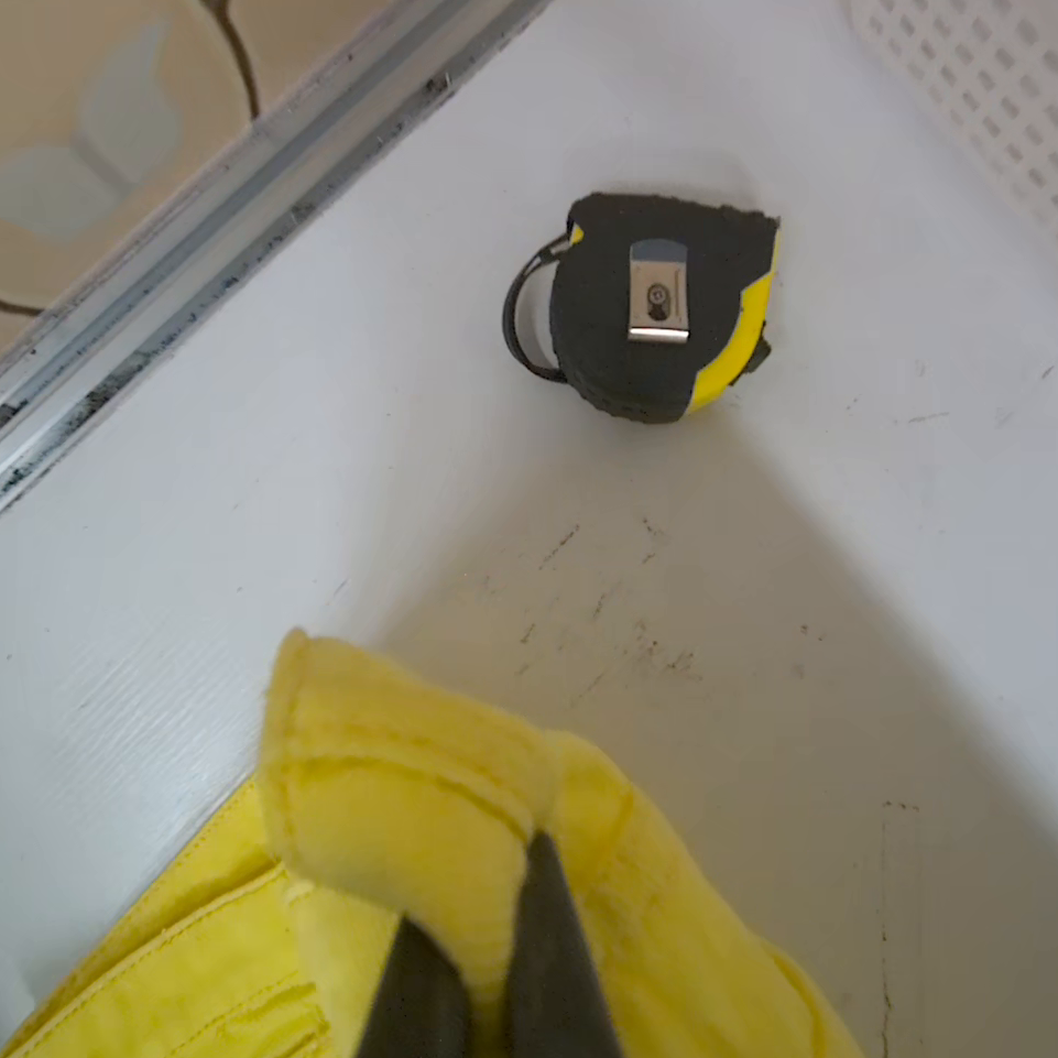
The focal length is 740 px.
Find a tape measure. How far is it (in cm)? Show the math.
Pixel: (664, 265)
Edges: (621, 417), (659, 196)
Span in the image = sqrt((659 - 621)**2 + (417 - 196)**2) = 224 px
Physical span ~ 7.0 cm
Distance = focal length * physical span / span in the image = 740 * 7.0 / 224 = 23.1 cm
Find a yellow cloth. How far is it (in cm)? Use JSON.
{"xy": [224, 1040], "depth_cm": 23.6}
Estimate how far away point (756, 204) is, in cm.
27.6
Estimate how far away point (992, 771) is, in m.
0.245
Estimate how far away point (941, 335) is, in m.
0.267
